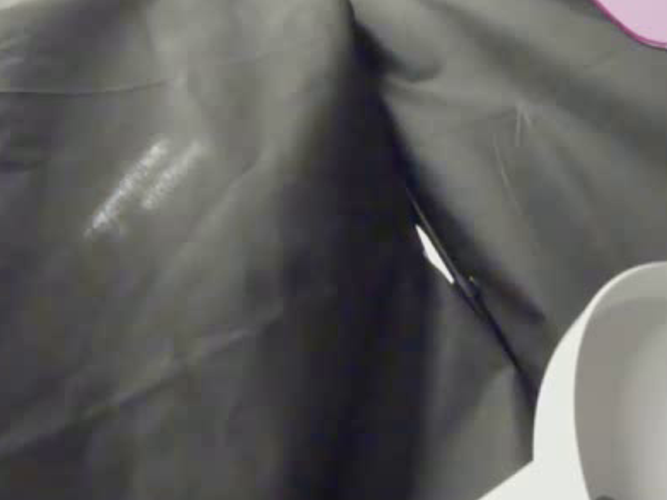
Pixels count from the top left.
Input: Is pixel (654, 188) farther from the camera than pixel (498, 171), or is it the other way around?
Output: pixel (498, 171)
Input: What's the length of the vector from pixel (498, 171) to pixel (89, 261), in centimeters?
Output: ~48cm
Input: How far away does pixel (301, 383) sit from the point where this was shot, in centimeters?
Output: ~49cm
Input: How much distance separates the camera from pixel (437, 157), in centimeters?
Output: ~72cm
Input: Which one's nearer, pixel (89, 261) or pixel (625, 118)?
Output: pixel (89, 261)
